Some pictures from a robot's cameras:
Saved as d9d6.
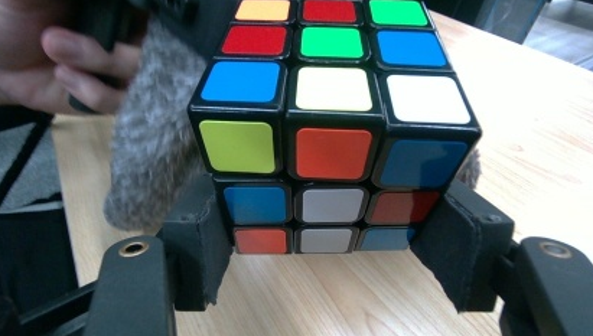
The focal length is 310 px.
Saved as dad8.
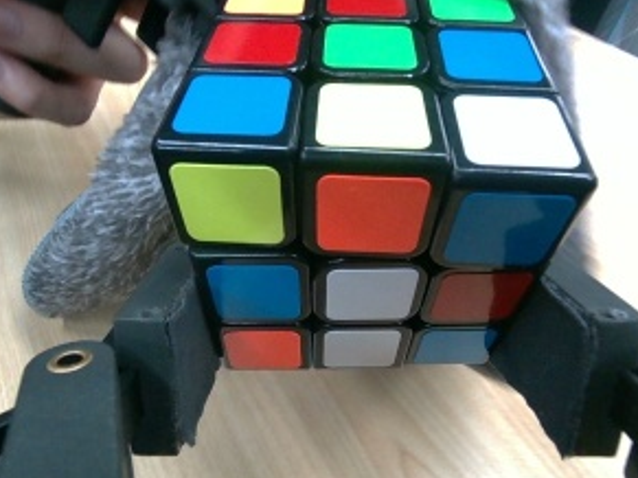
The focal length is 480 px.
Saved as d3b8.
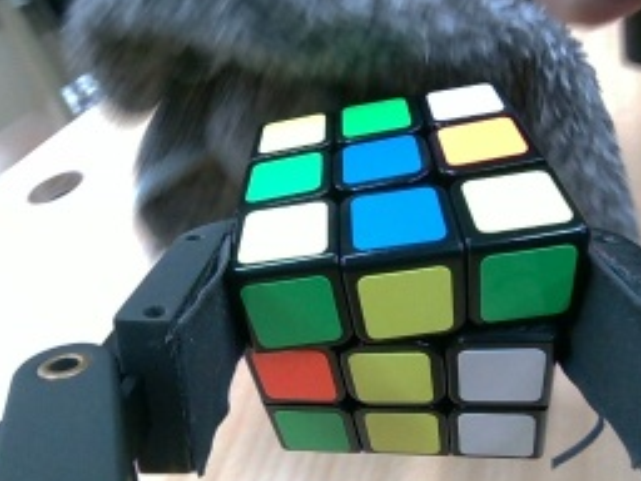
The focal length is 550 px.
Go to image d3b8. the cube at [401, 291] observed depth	0.078 metres
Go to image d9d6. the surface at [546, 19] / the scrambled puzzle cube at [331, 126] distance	3.437 metres
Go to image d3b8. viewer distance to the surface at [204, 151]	0.156 metres
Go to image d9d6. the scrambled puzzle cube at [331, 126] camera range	0.065 metres
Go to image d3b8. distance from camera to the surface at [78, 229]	0.383 metres
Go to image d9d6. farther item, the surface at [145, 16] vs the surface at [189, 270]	The surface at [145, 16]
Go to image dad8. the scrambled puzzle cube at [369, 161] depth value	0.063 metres
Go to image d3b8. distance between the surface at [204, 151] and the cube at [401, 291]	0.095 metres
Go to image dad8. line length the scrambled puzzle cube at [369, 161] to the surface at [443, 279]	0.027 metres
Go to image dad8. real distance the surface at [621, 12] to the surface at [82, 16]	1.553 metres
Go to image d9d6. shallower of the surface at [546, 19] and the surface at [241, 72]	The surface at [241, 72]
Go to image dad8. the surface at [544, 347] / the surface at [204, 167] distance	0.061 metres
